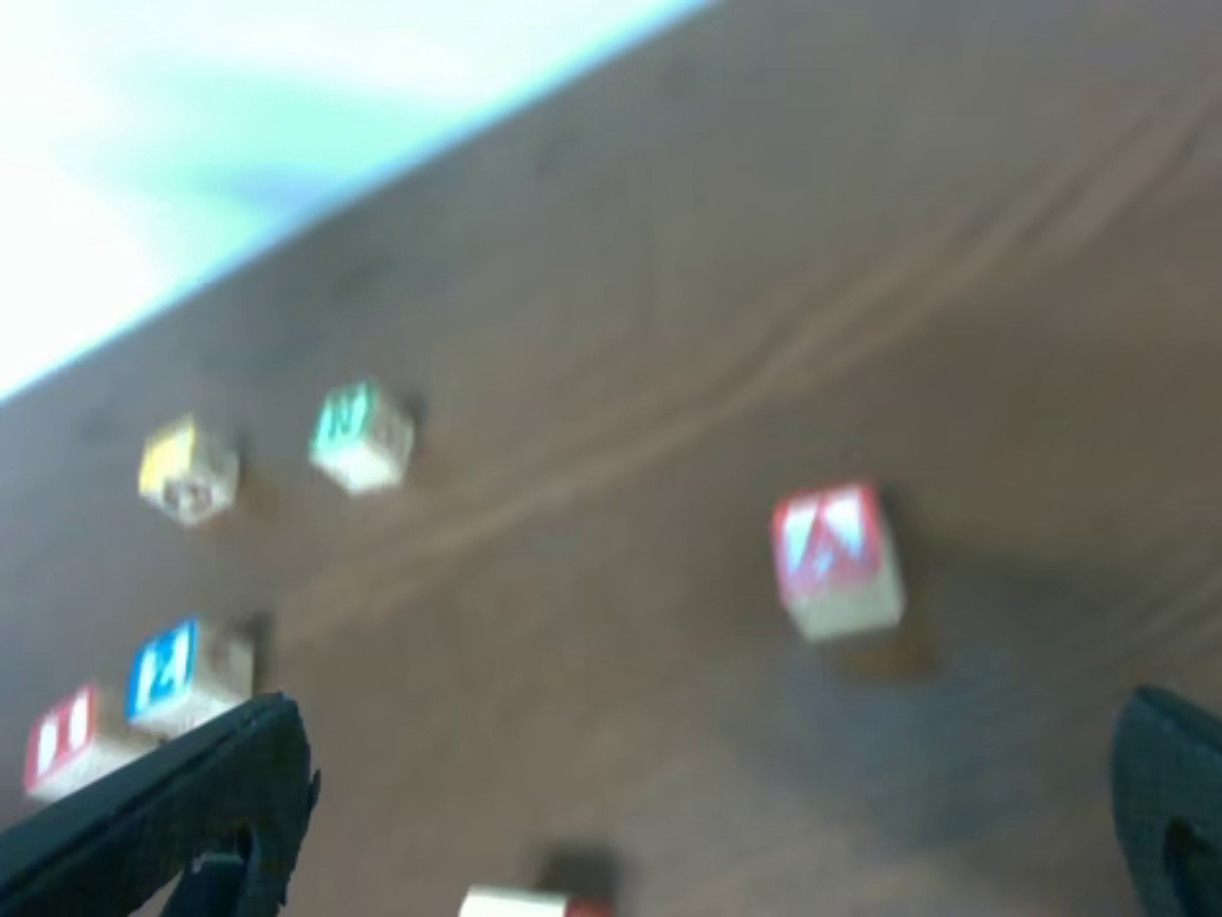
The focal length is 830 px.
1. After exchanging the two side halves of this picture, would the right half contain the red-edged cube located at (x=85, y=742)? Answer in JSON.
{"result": "yes"}
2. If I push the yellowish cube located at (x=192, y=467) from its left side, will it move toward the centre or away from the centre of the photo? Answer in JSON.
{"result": "toward the centre"}
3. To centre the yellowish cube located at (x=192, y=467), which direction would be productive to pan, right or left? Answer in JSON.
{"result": "left"}
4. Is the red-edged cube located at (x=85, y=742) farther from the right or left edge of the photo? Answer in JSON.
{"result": "right"}
